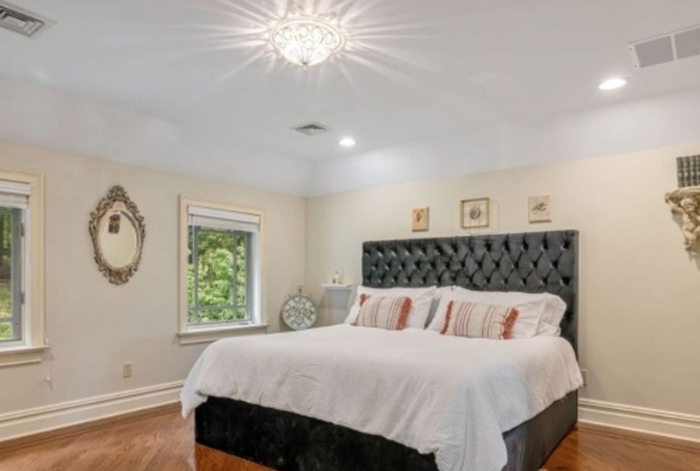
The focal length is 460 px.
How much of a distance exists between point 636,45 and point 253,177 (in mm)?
3501

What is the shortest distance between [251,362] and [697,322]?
317cm

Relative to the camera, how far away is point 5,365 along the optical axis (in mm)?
3178

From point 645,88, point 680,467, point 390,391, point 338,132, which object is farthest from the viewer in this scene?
point 338,132

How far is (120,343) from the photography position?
3.87 metres

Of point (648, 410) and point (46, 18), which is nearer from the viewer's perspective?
point (46, 18)

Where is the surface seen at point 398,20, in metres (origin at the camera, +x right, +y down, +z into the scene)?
(0.24, -1.09, 2.50)

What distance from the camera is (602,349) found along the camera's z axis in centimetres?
372

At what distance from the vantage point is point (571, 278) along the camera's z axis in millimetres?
3828

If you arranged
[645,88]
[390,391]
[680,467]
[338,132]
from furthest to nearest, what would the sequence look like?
[338,132] > [645,88] > [680,467] > [390,391]

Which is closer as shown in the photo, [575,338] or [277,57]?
[277,57]

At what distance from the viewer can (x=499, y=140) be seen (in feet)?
14.1

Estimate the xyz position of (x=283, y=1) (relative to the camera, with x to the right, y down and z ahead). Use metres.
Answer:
(-0.32, -1.11, 2.32)

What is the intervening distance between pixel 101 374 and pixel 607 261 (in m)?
4.23

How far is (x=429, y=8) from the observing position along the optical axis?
2.39 metres

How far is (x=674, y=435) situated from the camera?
3365mm

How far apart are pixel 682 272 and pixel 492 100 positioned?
6.15ft

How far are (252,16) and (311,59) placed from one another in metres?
0.37

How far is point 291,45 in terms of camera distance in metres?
2.56

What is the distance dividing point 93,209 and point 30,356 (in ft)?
4.03

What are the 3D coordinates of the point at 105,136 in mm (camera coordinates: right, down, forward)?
(-1971, -779, 3750)

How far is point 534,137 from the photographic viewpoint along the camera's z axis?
13.6 feet

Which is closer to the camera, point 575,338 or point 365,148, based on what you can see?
point 575,338
